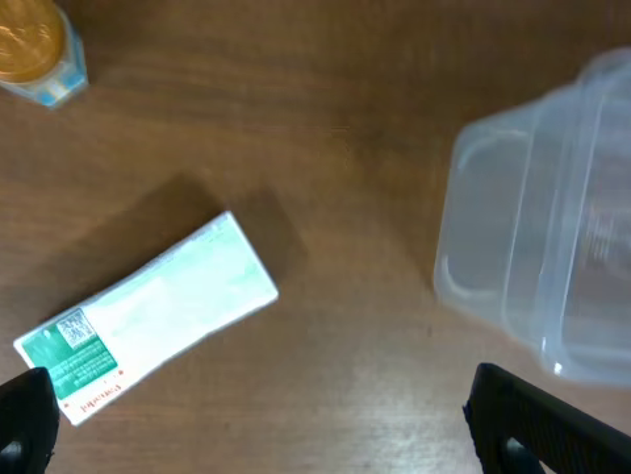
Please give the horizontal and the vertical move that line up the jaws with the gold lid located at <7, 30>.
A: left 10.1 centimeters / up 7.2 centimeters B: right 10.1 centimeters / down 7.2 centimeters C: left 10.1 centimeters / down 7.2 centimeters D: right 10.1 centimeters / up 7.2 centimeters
A: left 10.1 centimeters / up 7.2 centimeters
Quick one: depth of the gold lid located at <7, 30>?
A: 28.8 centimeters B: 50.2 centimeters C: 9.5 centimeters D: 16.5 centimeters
D: 16.5 centimeters
